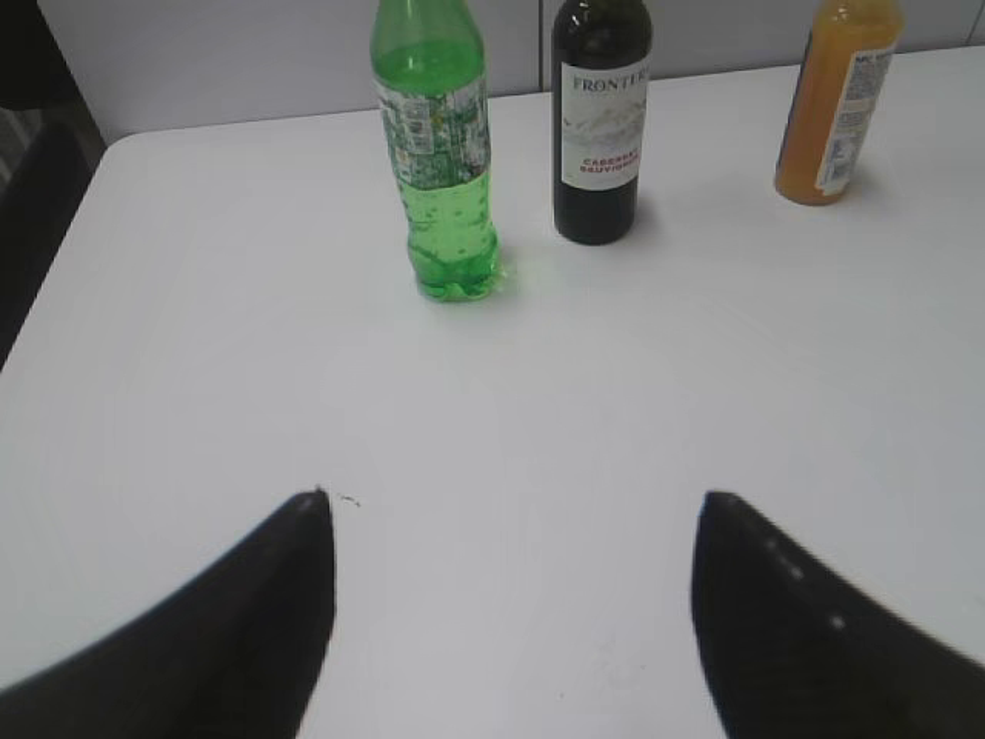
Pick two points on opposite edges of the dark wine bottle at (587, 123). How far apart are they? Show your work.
Physical size ≈ 5.8 cm
Endpoints: (551, 123), (644, 123)
Apparent size = 644 - 551 = 93 px
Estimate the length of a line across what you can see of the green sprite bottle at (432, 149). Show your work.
Physical size ≈ 5.9 cm
Endpoints: (388, 153), (490, 146)
Apparent size = √((490 - 388)² + (153 - 146)²) = 102 px
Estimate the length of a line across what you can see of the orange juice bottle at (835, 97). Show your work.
Physical size ≈ 5.1 cm
Endpoints: (796, 85), (872, 110)
Apparent size = √((872 - 796)² + (110 - 85)²) = 80 px
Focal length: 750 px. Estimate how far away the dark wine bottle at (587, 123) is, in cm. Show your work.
Depth = focal length × physical size / apparent size = 750 × 5.8 / 93 = 46.8 cm
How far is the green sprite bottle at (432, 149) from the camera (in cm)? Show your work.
Depth = focal length × physical size / apparent size = 750 × 5.9 / 102 = 43.4 cm
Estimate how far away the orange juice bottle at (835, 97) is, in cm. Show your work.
Depth = focal length × physical size / apparent size = 750 × 5.1 / 80 = 47.8 cm
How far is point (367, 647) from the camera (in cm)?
35.4
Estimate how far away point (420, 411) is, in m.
0.448
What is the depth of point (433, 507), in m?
0.403
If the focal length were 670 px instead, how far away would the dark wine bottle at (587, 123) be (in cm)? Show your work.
Depth = focal length × physical size / apparent size = 670 × 5.8 / 93 = 41.8 cm
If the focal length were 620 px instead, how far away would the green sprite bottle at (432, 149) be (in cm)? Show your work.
Depth = focal length × physical size / apparent size = 620 × 5.9 / 102 = 35.9 cm
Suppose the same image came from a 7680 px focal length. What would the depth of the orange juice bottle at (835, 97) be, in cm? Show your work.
Depth = focal length × physical size / apparent size = 7680 × 5.1 / 80 = 489.6 cm
